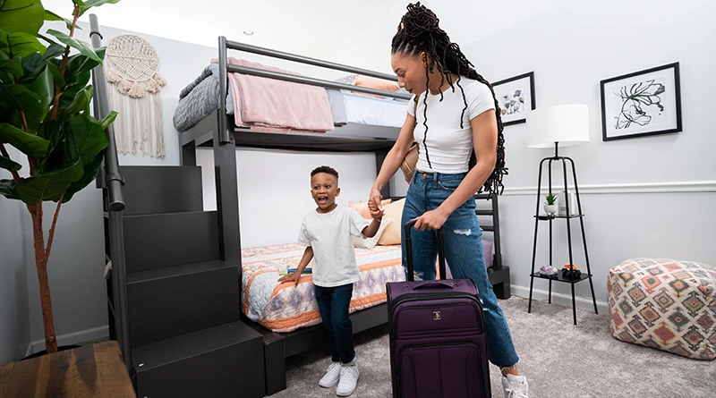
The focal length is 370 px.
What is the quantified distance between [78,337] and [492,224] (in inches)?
119

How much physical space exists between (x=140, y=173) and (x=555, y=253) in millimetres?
2829

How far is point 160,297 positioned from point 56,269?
1.32m

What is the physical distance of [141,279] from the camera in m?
1.60

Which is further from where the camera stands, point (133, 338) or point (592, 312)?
point (592, 312)

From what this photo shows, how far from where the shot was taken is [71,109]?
1086mm

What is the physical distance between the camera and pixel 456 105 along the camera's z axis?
1204 millimetres

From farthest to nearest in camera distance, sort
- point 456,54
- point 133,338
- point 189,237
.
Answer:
point 189,237
point 133,338
point 456,54

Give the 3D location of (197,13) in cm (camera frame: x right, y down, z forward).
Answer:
(-153, -176, 356)

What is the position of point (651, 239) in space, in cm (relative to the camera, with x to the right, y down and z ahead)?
(174, 24, 222)

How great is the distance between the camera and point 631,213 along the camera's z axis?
230 centimetres

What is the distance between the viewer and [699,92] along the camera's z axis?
2.03 meters

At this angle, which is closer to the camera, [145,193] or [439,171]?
[439,171]

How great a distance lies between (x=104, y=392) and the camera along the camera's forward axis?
719 millimetres

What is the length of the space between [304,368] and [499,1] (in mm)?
2956

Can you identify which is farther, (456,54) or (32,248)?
(32,248)

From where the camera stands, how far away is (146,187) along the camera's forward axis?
232cm

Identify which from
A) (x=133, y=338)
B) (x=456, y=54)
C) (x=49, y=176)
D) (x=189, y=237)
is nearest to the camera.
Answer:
(x=49, y=176)

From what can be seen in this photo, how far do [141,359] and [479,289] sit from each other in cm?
128

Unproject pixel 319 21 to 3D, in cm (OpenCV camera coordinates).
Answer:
(-40, -186, 392)

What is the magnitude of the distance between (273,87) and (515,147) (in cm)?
186

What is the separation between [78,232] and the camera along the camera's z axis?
97.3 inches

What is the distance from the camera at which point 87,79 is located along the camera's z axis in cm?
115
